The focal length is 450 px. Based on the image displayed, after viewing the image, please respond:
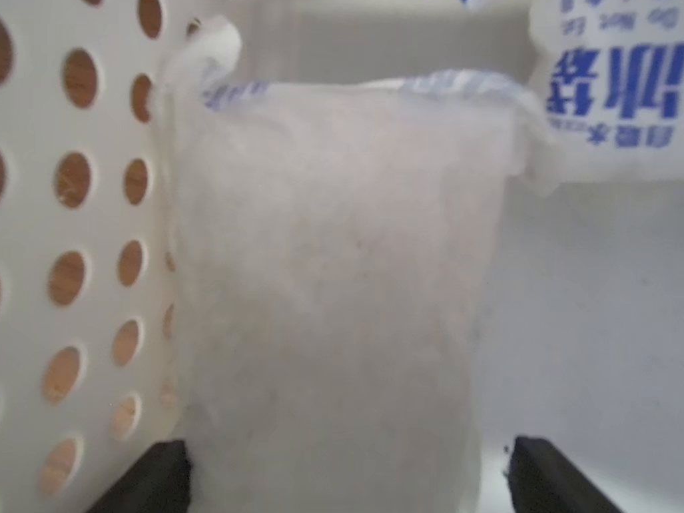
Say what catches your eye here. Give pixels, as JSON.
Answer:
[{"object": "frosted ice pack", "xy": [330, 296]}]

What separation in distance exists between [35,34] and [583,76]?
9.1 cm

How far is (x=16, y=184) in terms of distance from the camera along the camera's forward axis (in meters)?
0.063

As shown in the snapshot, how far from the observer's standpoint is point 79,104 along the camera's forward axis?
7.1cm

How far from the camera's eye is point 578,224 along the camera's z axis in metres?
0.112

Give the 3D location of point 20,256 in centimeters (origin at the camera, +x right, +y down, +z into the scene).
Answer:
(-4.8, 0.0, 6.5)

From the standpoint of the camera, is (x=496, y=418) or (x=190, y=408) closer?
(x=190, y=408)

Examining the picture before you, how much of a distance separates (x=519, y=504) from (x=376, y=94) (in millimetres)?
83

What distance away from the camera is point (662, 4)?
71mm

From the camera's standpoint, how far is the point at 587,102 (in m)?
0.082

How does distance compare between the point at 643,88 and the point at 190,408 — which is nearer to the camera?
the point at 643,88

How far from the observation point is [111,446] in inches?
3.55

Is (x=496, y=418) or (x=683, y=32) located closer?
(x=683, y=32)

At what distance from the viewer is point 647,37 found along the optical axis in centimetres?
7.4

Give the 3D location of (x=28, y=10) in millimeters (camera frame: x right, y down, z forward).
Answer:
(-45, -33, 60)

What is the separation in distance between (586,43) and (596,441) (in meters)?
0.090

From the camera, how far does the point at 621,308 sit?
11.4 centimetres

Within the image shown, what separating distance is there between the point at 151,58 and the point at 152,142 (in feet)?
0.051
